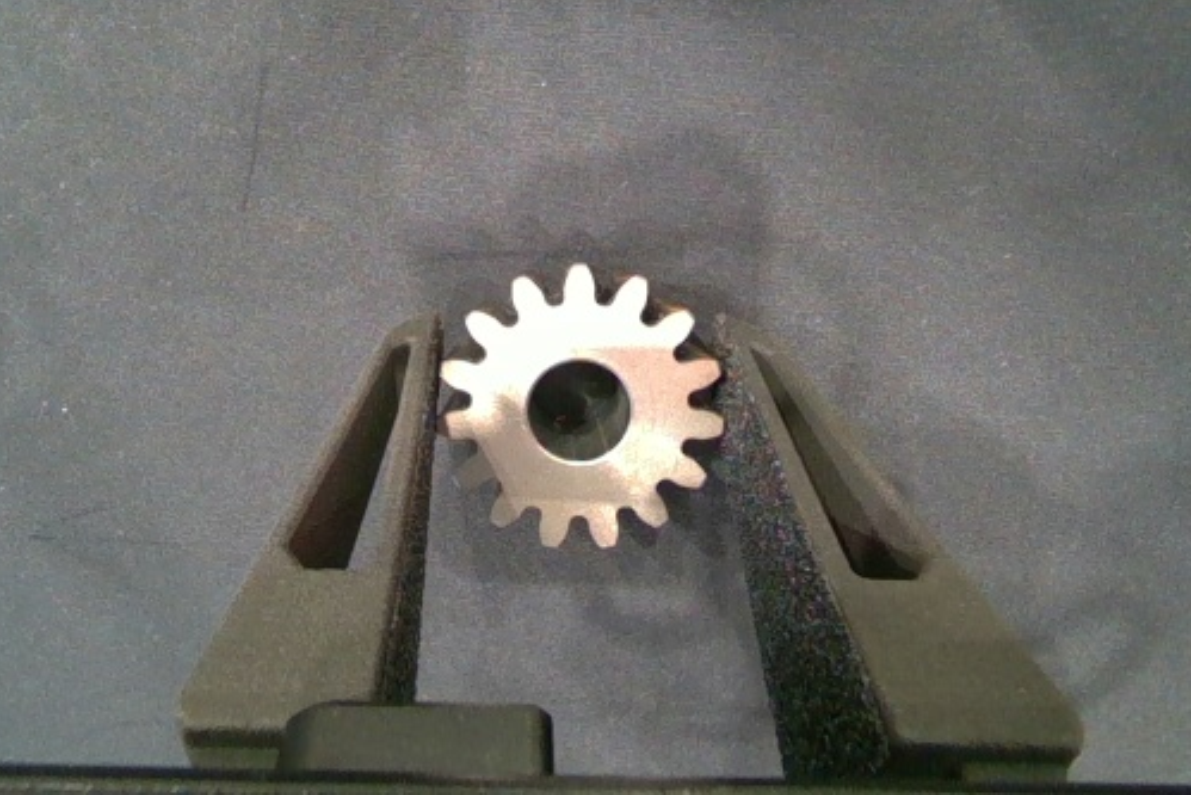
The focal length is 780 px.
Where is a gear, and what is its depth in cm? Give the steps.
Position in the image: (581, 421)
Edge pixels: (576, 266), (588, 526)
Span in pixels = sqrt((588 - 576)**2 + (526 - 266)**2) = 260 px
Real span ~ 4.0 cm
Distance from the camera = focal length * real span / span in pixels = 780 * 4.0 / 260 = 12.0 cm
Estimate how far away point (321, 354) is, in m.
0.14
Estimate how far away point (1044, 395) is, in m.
0.14
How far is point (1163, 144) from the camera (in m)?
0.13
